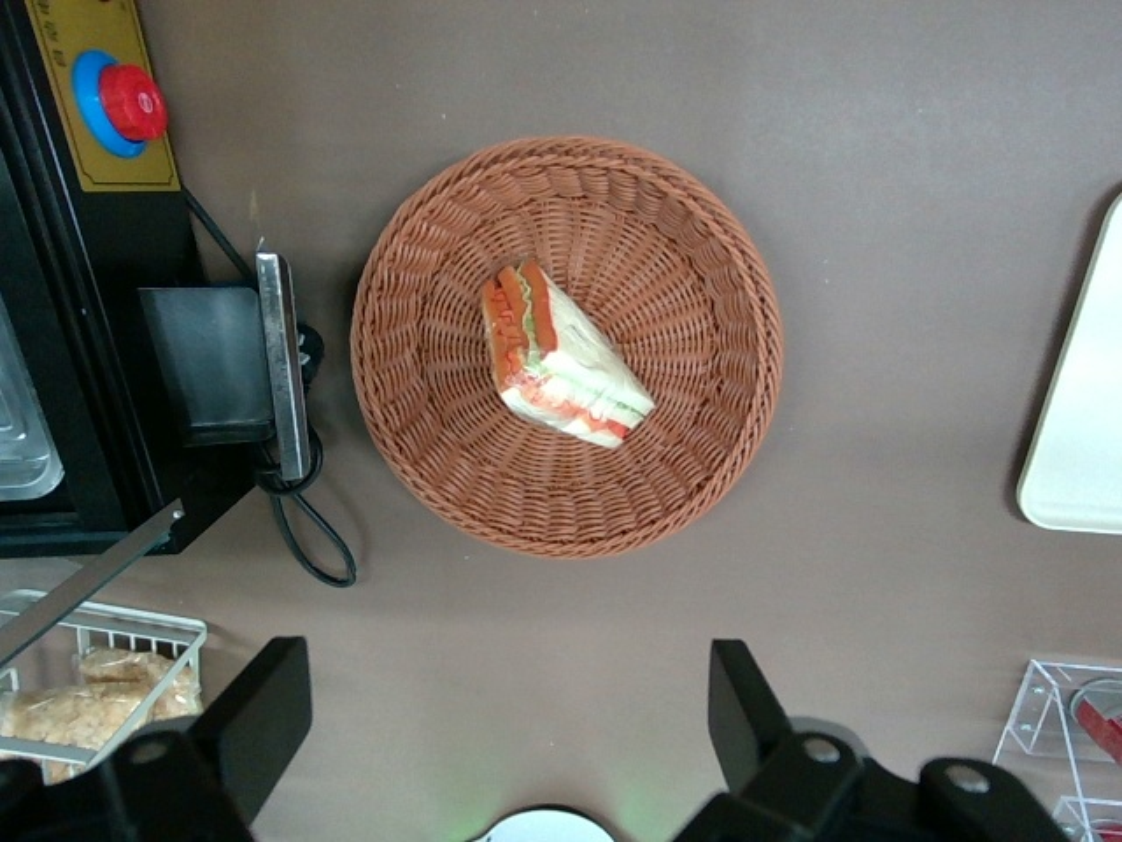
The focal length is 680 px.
Prompt: Quick check: the round reddish-brown basket seen at x=700, y=456 wider than 600 millimeters? (Y/N)
Response: N.

Prompt: Which one is farther, camera-wise: the sandwich seen at x=556, y=362 or the round reddish-brown basket seen at x=700, y=456?
Response: My answer is the round reddish-brown basket.

Prompt: Camera-to-cream tray seen at x=1072, y=421 range? (in millimetres)
Response: About 509 millimeters.

Prompt: Any idea how far the cream tray seen at x=1072, y=421 is from the red stop button seen at x=120, y=100? (in millimetres)
Response: 673 millimeters or so.

